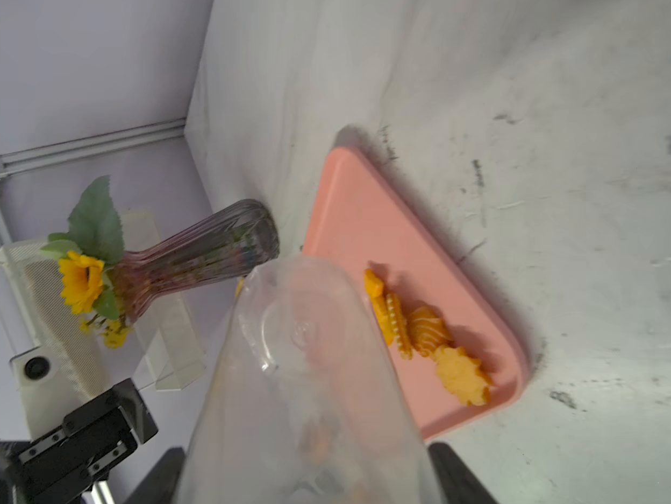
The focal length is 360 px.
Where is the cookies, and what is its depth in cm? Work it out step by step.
Location: (427, 335)
Edge pixels: (409, 338), (445, 321)
Apparent size = √((445 - 409)² + (338 - 321)²) = 40 px
Actual size ≈ 2.9 cm
Depth = focal length · actual size / apparent size = 360 · 2.9 / 40 = 26.1 cm
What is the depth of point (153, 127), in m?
0.806
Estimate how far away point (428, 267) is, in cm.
26.7
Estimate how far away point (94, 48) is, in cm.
50.0
